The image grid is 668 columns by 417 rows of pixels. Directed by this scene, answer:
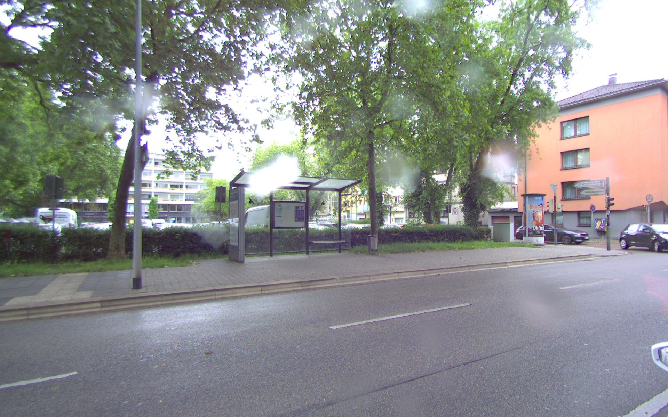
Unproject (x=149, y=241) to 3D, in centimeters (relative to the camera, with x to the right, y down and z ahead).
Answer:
(-683, 106, 1250)

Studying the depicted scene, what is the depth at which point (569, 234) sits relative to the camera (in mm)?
25280

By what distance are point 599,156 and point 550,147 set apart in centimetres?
424

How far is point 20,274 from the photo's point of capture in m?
7.96

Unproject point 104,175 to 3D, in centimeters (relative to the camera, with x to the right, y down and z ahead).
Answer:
(-3433, -509, 5064)

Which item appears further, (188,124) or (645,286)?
(188,124)

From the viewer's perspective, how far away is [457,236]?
20587 millimetres

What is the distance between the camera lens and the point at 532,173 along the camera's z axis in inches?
1361

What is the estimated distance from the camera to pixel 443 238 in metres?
20.1

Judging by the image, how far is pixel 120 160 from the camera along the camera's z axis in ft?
36.8

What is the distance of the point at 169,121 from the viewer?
15.1 meters

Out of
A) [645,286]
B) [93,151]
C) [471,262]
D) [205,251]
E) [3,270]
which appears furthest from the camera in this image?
[93,151]

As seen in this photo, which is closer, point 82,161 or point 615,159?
point 615,159

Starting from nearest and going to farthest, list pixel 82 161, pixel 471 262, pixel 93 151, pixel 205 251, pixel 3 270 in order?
pixel 3 270 < pixel 471 262 < pixel 205 251 < pixel 93 151 < pixel 82 161

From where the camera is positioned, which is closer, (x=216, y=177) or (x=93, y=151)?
(x=93, y=151)

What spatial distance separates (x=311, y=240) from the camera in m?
13.3

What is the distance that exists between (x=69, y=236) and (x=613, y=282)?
16.0 metres

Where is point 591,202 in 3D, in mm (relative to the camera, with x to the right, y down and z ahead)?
(21678, -684, 29122)

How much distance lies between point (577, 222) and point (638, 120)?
362 inches

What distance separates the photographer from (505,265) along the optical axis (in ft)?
38.2

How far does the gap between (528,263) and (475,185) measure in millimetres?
9200

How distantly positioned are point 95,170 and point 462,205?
168ft

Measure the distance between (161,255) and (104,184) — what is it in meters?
49.7
